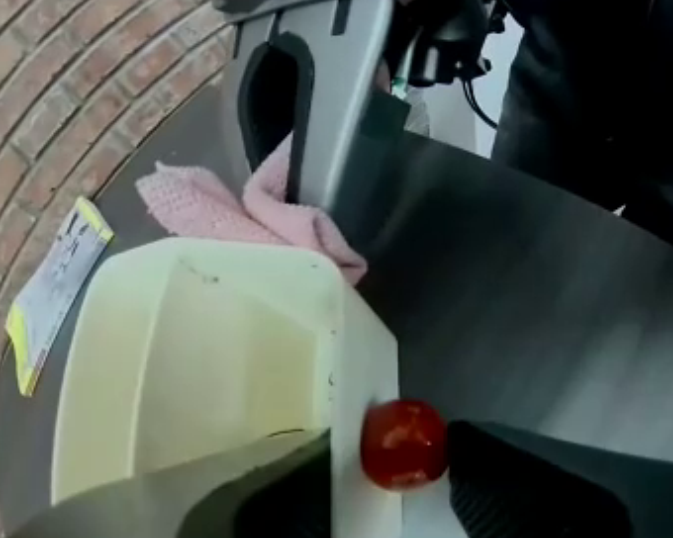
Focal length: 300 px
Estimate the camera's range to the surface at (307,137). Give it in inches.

3.9 inches

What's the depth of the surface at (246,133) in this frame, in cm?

12.3 centimetres

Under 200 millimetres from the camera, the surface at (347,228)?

yes

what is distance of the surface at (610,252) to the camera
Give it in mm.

135 millimetres

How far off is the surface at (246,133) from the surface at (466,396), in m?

0.165 metres

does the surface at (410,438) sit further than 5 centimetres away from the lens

yes

